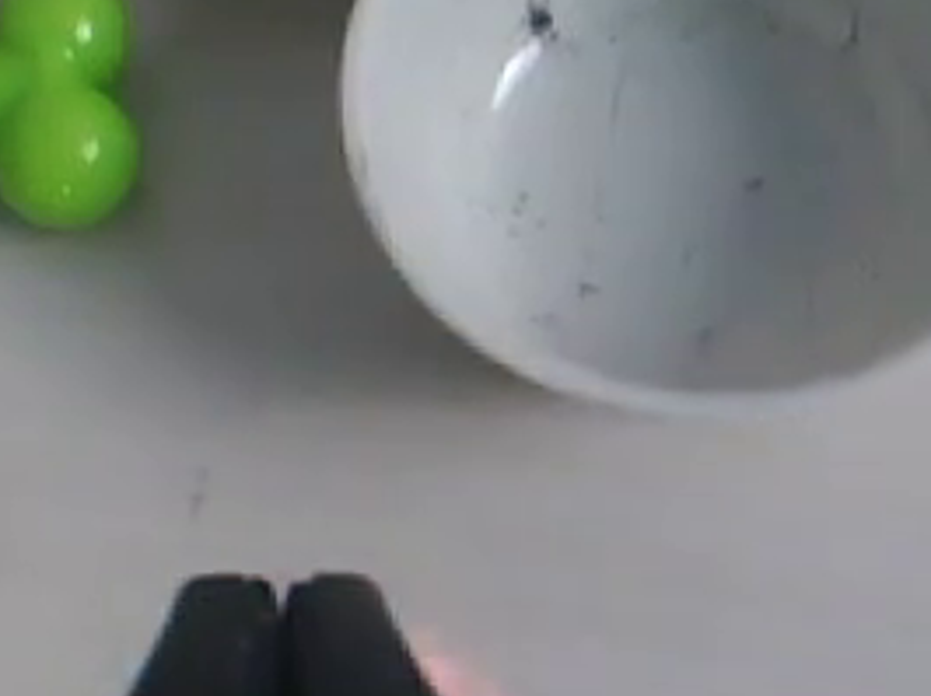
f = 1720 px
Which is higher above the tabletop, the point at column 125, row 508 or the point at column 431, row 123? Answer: The point at column 431, row 123
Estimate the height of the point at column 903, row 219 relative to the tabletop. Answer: Around 23 mm
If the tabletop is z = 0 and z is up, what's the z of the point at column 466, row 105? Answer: Around 18 mm
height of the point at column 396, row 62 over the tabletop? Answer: Around 44 mm
